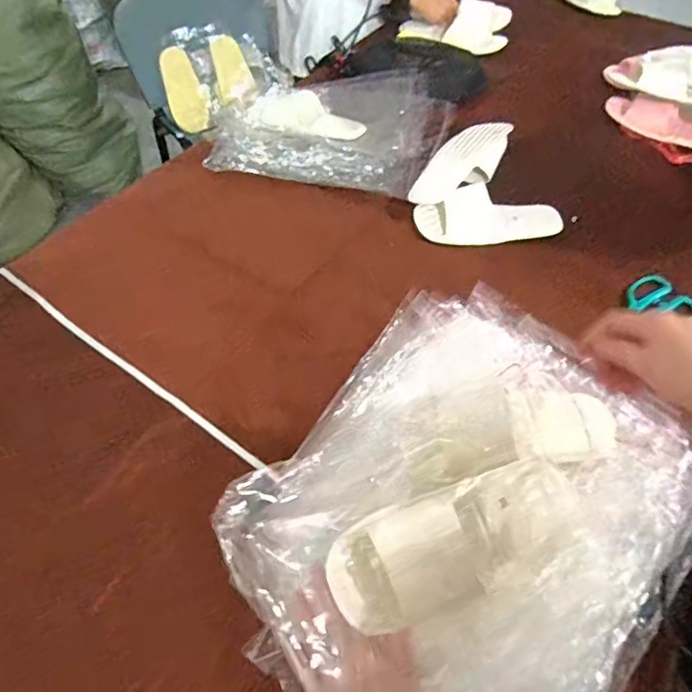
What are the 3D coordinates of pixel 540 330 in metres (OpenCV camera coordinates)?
(0.250, -0.020, 0.701)

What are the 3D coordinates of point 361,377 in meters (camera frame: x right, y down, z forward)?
(0.019, 0.038, 0.662)

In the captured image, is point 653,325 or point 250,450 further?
point 250,450

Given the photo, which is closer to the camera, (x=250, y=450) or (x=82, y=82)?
(x=250, y=450)

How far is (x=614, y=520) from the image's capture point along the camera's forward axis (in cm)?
52.9

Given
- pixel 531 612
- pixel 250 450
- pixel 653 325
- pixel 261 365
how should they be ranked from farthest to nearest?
pixel 261 365 > pixel 250 450 > pixel 531 612 > pixel 653 325

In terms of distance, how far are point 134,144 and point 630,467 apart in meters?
2.07

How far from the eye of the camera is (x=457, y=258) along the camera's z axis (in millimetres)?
860

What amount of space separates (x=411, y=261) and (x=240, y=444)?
15.27 inches

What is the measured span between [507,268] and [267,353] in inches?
15.85

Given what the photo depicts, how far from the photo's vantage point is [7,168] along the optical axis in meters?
1.74

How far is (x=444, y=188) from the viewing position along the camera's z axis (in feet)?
2.90

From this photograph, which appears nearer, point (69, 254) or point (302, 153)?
point (69, 254)

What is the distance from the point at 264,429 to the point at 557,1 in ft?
4.57

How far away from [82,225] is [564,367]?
0.78 m

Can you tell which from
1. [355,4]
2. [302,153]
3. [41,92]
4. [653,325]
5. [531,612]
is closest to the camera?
[653,325]

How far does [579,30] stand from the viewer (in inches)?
51.41

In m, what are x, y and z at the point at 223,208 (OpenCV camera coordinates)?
(-0.216, -0.241, 0.957)

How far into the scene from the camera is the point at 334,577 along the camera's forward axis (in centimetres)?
47.9

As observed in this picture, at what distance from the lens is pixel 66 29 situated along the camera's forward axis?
1819mm

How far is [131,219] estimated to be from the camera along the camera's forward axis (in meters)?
0.92

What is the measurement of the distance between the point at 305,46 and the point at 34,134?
45.67 inches

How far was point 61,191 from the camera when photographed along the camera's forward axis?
2.01 metres
